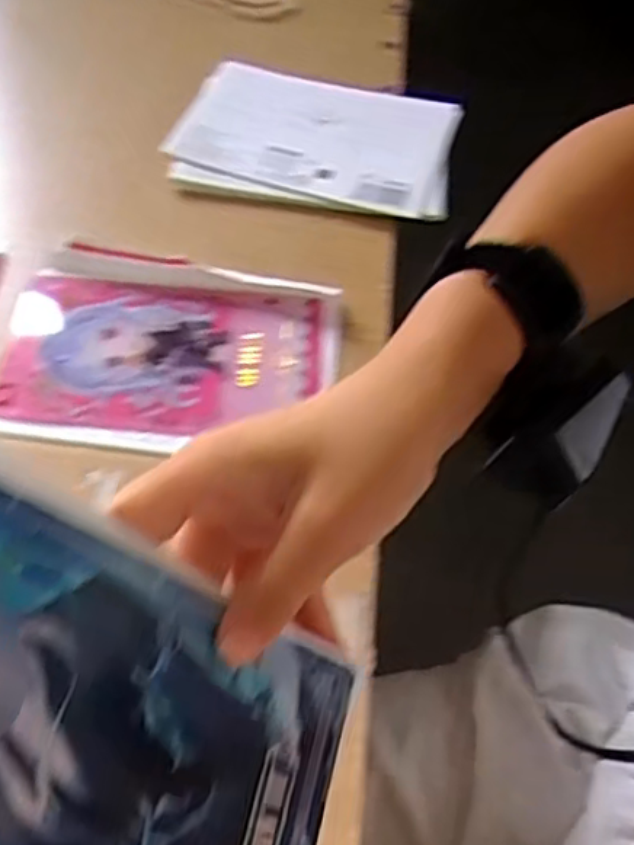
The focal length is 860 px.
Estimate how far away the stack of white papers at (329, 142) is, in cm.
59.6
